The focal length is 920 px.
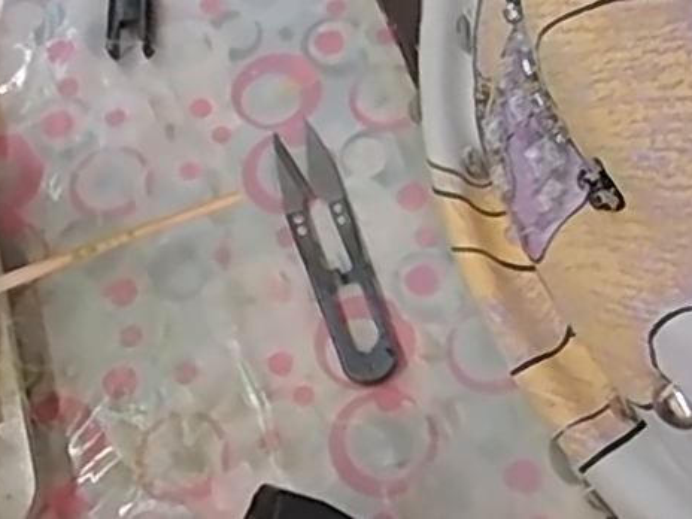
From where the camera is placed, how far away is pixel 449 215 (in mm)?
313

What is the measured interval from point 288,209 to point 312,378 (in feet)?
0.208

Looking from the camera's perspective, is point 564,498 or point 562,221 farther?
point 564,498

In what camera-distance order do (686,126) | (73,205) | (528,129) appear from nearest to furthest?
1. (686,126)
2. (528,129)
3. (73,205)

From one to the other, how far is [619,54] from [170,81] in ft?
0.663

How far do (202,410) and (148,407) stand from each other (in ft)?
0.061

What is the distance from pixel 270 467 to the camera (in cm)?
30.6

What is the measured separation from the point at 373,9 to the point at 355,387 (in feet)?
0.511

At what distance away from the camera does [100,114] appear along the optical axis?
36.0 centimetres

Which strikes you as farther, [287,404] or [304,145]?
[304,145]

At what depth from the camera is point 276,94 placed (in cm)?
35.9

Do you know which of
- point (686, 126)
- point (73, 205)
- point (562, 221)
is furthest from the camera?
point (73, 205)

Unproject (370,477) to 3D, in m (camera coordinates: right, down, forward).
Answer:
(0.008, 0.072, 0.303)

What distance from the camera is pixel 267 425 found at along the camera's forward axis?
31.1 centimetres

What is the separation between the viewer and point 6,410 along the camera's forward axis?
29.6 centimetres

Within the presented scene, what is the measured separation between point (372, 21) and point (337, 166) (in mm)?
67

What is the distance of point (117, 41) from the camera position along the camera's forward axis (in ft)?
1.196

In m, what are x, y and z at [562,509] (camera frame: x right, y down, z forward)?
(0.070, 0.081, 0.295)

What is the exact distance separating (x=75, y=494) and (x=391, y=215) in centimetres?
14.5

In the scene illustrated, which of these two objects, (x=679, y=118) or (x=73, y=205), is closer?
(x=679, y=118)

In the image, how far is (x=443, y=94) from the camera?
0.317 meters

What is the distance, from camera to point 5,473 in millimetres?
290

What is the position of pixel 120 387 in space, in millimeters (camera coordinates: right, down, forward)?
(-78, 44, 320)
